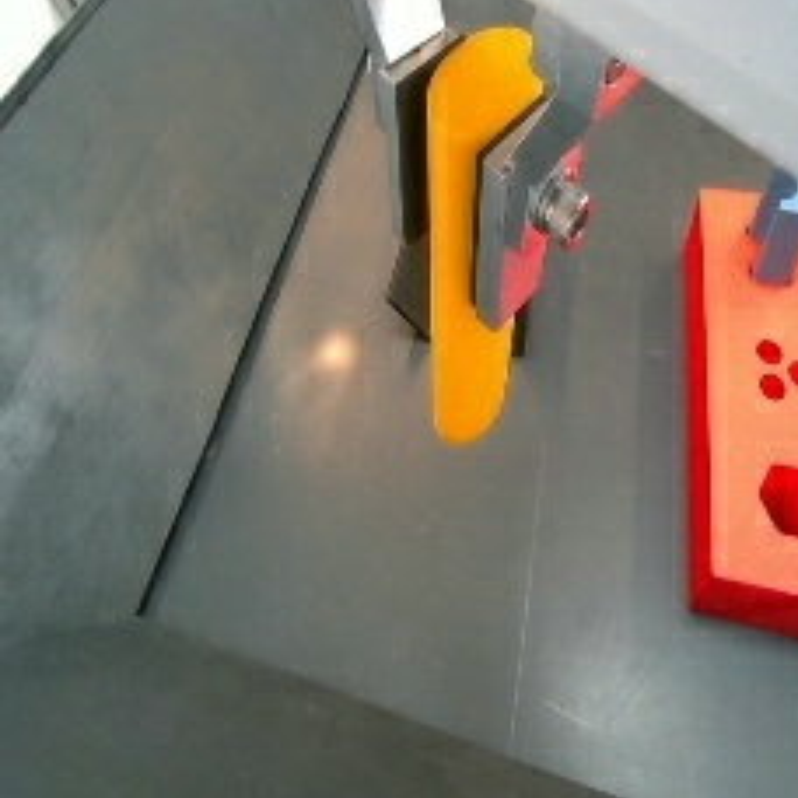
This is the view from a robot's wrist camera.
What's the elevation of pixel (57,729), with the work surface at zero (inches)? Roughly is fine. around 3 in
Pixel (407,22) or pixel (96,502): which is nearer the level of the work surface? pixel (96,502)
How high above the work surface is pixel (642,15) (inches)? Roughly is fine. around 12 in
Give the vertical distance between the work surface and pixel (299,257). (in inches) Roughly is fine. around 0 in
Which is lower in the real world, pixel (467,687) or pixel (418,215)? pixel (467,687)
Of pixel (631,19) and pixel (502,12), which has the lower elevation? pixel (502,12)
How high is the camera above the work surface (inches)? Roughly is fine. around 14 in
